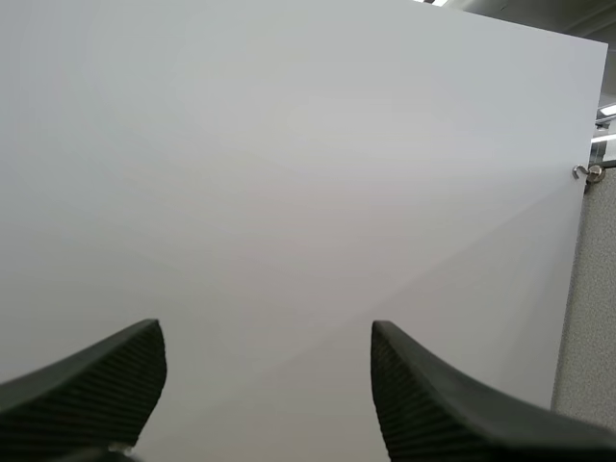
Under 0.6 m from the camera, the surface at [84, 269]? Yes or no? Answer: Yes
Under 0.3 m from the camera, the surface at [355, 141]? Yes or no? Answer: No
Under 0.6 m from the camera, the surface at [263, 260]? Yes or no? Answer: Yes
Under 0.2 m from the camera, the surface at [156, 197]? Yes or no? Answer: No
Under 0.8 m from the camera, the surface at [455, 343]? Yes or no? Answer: Yes
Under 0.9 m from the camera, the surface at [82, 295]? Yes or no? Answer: Yes
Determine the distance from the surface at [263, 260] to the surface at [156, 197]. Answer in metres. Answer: approx 0.121 m
